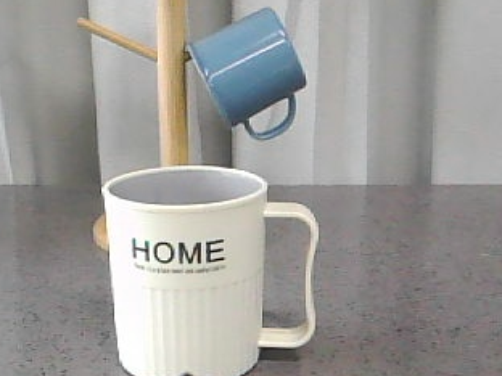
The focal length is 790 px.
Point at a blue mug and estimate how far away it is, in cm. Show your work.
Position in the image: (250, 66)
Endpoints: (214, 99), (296, 58)
Size in pixels = √((296 − 214)² + (99 − 58)²) = 92 px
Actual size ≈ 6.5 cm
Distance = focal length × actual size ÷ size in pixels = 790 × 6.5 ÷ 92 = 55.8 cm
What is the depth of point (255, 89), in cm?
55.9
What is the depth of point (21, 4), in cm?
74.4
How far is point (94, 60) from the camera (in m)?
0.75
